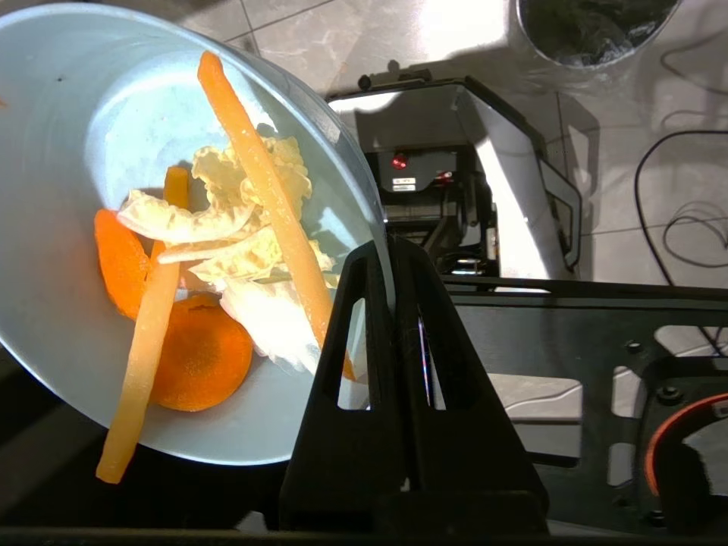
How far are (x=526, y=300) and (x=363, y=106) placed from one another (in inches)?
28.74

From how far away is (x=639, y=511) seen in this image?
267 mm

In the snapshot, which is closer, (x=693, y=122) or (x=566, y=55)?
(x=566, y=55)

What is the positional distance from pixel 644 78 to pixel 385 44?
20.78 inches

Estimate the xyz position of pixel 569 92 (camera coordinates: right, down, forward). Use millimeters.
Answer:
(419, -370, 1009)

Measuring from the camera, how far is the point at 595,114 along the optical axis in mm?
1014

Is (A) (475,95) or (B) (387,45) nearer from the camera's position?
(A) (475,95)

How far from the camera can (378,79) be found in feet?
3.652

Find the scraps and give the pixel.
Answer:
(216, 250)

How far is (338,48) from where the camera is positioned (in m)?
1.116

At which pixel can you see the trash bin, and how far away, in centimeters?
(591, 26), 69.5 centimeters

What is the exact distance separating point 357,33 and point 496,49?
0.306 meters

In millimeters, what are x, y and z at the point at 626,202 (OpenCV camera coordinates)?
(572, -154, 1077)

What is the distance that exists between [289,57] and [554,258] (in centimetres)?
76.2

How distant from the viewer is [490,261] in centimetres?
97.4

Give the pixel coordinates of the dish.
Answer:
[35,228]

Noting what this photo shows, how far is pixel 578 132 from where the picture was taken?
104.0cm

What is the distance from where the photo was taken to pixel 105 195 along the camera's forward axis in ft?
0.609

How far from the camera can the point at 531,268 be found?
96.1cm

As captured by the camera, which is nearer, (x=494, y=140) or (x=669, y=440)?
(x=669, y=440)
